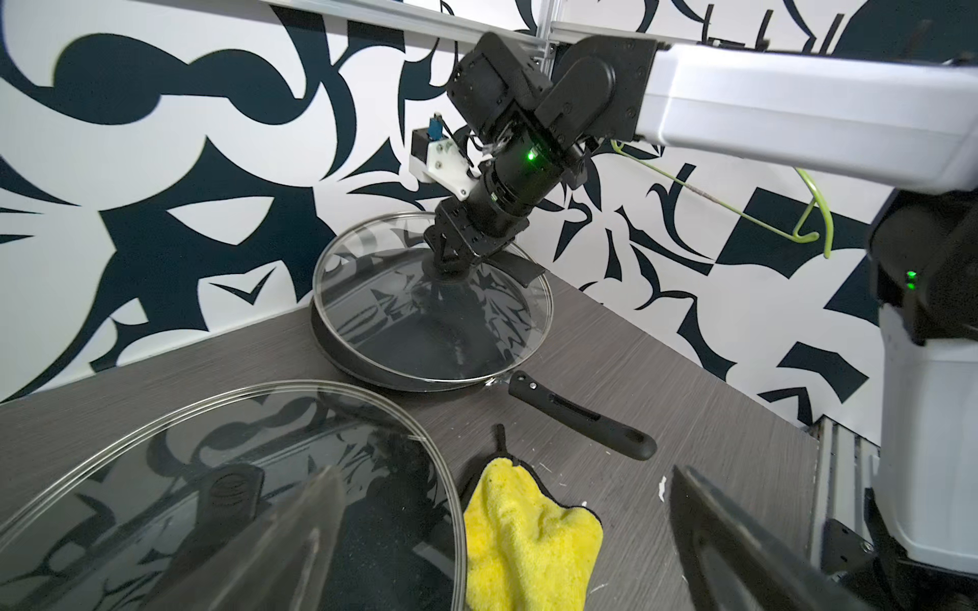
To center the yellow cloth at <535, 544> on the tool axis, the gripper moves 34 mm right and 247 mm down.
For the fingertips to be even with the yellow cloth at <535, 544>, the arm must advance 122 mm.
